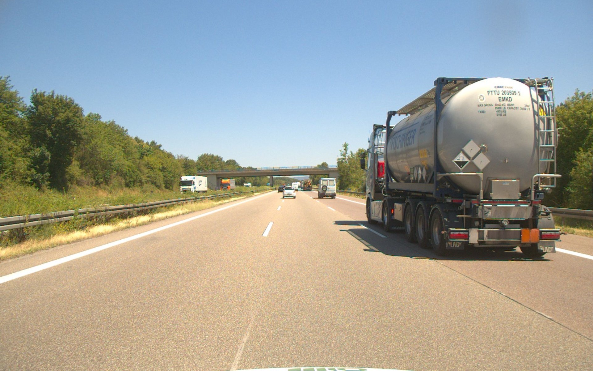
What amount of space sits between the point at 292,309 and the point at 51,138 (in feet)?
206

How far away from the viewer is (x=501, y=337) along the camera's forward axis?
5.24 m

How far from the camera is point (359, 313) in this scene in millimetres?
6220

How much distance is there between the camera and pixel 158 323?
5637 mm

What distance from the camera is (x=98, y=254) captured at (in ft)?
37.4

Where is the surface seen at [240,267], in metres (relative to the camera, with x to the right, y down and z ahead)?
(-1.17, 1.56, 9.55)

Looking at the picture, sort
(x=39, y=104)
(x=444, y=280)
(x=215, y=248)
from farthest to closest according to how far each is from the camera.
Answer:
1. (x=39, y=104)
2. (x=215, y=248)
3. (x=444, y=280)

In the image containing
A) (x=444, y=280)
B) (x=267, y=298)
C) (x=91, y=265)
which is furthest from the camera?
(x=91, y=265)

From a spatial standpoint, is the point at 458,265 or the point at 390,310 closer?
the point at 390,310

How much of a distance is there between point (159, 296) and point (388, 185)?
13.6 m

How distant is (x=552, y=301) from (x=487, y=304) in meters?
1.04

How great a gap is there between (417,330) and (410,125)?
987cm

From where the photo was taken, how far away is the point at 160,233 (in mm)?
16867

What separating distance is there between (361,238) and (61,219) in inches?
370

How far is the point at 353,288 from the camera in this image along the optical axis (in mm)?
7735

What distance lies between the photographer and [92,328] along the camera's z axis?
5.44m

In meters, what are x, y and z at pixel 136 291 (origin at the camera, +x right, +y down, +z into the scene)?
(-2.44, 1.54, 7.37)

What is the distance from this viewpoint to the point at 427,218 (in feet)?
41.0

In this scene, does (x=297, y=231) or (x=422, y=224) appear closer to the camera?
(x=422, y=224)

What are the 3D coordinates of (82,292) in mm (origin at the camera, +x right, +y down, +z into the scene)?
(-3190, 1536, 7282)

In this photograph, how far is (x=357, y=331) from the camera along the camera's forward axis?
5387 mm

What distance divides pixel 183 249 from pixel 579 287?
8.64 metres

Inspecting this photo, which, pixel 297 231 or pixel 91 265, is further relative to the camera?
pixel 297 231
